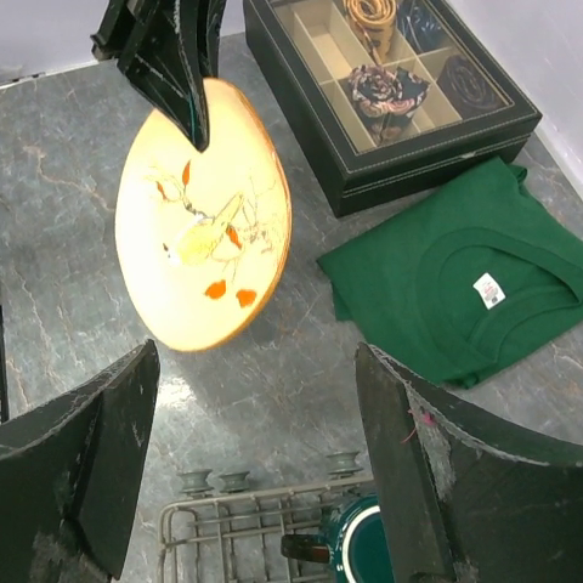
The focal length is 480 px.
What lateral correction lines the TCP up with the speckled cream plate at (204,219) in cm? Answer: left: 4 centimeters
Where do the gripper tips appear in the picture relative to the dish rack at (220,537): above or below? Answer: above
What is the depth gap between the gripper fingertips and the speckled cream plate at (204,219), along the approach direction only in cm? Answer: 21 centimeters
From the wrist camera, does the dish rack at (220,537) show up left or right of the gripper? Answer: left
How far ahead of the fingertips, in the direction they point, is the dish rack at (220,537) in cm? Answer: 3 centimeters
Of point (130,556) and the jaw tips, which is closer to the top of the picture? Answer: the jaw tips
